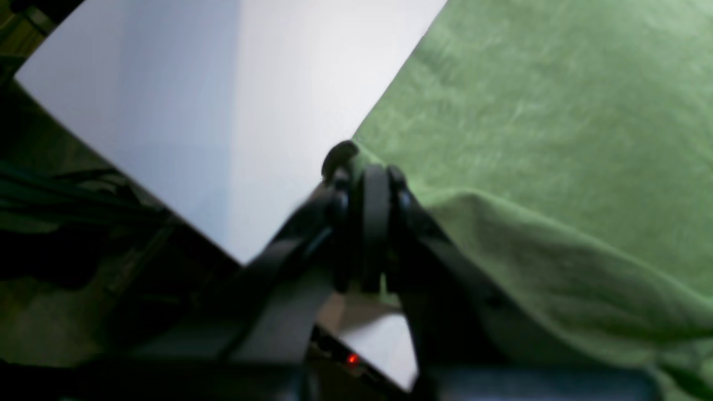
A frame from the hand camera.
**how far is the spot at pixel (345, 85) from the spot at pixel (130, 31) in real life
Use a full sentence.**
Taking depth into account, the spot at pixel (130, 31) and the spot at pixel (345, 85) are 14.2 cm apart.

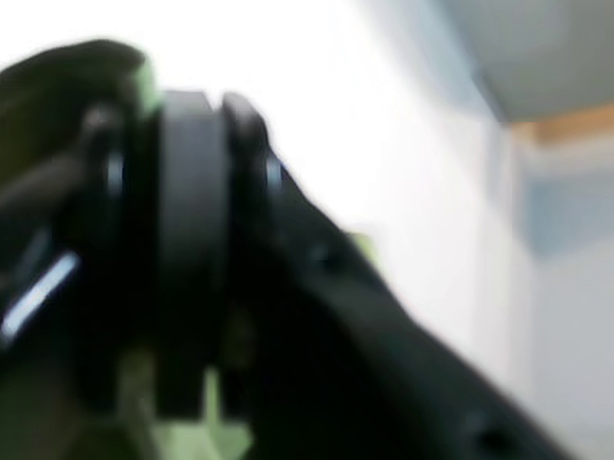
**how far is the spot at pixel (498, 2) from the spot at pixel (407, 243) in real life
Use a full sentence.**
Taking depth into account, the spot at pixel (407, 243) and the spot at pixel (498, 2) are 30.0 cm apart.

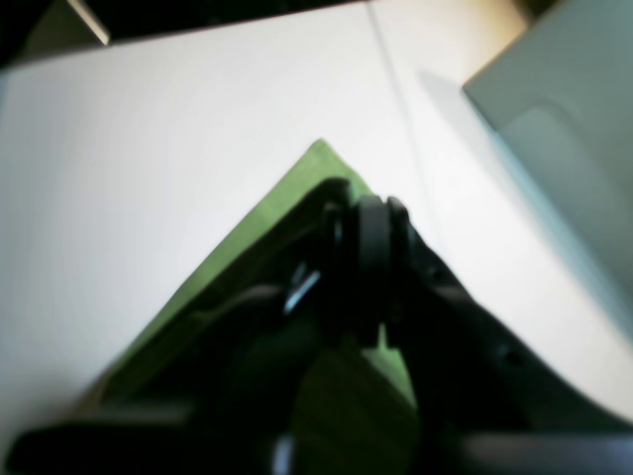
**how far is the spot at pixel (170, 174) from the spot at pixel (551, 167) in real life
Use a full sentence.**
Taking depth into account, the spot at pixel (551, 167) and the spot at pixel (170, 174) are 62.6 cm apart.

